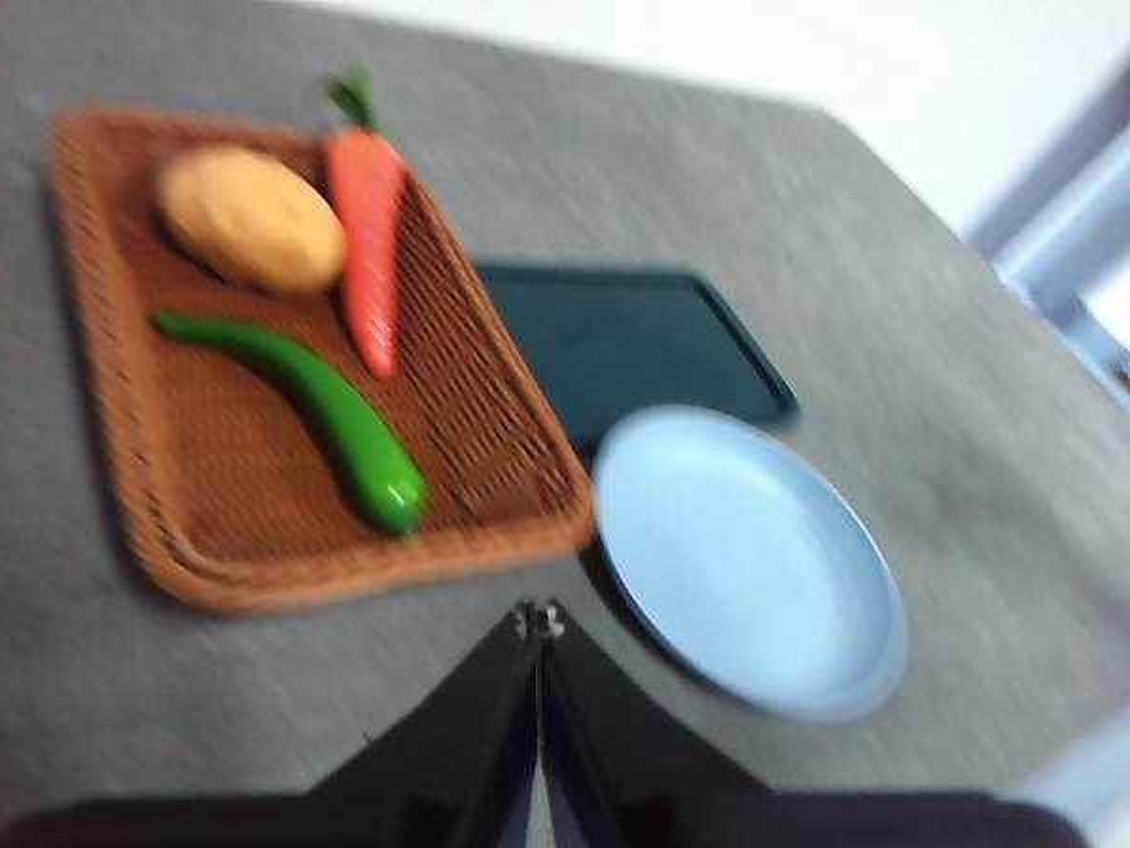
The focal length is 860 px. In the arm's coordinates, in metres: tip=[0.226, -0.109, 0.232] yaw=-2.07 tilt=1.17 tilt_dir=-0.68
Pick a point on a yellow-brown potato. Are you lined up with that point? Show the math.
Yellow-brown potato: pixel (250, 214)
Spot straight below the gripper: below the image
Offset right in the image ≈ -0.089 m
Offset up in the image ≈ 0.307 m
Image right, in the arm's axes = (cos(yaw), sin(yaw)) = (cos(-2.07), sin(-2.07)) = (-0.479, -0.878)
Image up, in the arm's axes = (-sin(yaw), cos(yaw)) = (0.878, -0.479)
Move = offset right × image right + offset up × image up = -0.089 × (-0.479, -0.878) + 0.307 × (0.878, -0.479) = (0.312, -0.069) m
Goal = tip + move = (0.226, -0.109) + (0.312, -0.069) = (0.538, -0.178) m
Distance to move = √(0.312² + (-0.069)²) = 0.320 m
Lined up (within 0.02 m)? 0.320 ≥ 0.02, so no
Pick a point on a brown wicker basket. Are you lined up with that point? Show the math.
Brown wicker basket: pixel (127, 493)
Spot straight below the gripper: below the image
Offset right in the image ≈ -0.090 m
Offset up in the image ≈ 0.129 m
Image right, in the arm's axes = (cos(yaw), sin(yaw)) = (cos(-2.07), sin(-2.07)) = (-0.479, -0.878)
Image up, in the arm's axes = (-sin(yaw), cos(yaw)) = (0.878, -0.479)
Move = offset right × image right + offset up × image up = -0.090 × (-0.479, -0.878) + 0.129 × (0.878, -0.479) = (0.156, 0.017) m
Goal = tip + move = (0.226, -0.109) + (0.156, 0.017) = (0.382, -0.092) m
Distance to move = √(0.156² + 0.017²) = 0.157 m
Lined up (within 0.02 m)? 0.157 ≥ 0.02, so no
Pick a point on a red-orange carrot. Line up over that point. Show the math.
Red-orange carrot: pixel (368, 211)
Spot straight below the gripper: below the image
Offset right in the image ≈ -0.035 m
Offset up in the image ≈ 0.343 m
Image right, in the arm's axes = (cos(yaw), sin(yaw)) = (cos(-2.07), sin(-2.07)) = (-0.479, -0.878)
Image up, in the arm's axes = (-sin(yaw), cos(yaw)) = (0.878, -0.479)
Move = offset right × image right + offset up × image up = -0.035 × (-0.479, -0.878) + 0.343 × (0.878, -0.479) = (0.318, -0.134) m
Goal = tip + move = (0.226, -0.109) + (0.318, -0.134) = (0.544, -0.243) m
Distance to move = √(0.318² + (-0.134)²) = 0.345 m
Lined up before moving (within 0.02 m)? 0.345 ≥ 0.02, so no
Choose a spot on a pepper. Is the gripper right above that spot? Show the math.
Pepper: pixel (307, 404)
Spot straight below the gripper: below the image
Offset right in the image ≈ -0.039 m
Offset up in the image ≈ 0.226 m
Image right, in the arm's axes = (cos(yaw), sin(yaw)) = (cos(-2.07), sin(-2.07)) = (-0.479, -0.878)
Image up, in the arm's axes = (-sin(yaw), cos(yaw)) = (0.878, -0.479)
Move = offset right × image right + offset up × image up = -0.039 × (-0.479, -0.878) + 0.226 × (0.878, -0.479) = (0.217, -0.074) m
Goal = tip + move = (0.226, -0.109) + (0.217, -0.074) = (0.443, -0.183) m
Distance to move = √(0.217² + (-0.074)²) = 0.229 m
Lined up (within 0.02 m)? 0.229 ≥ 0.02, so no
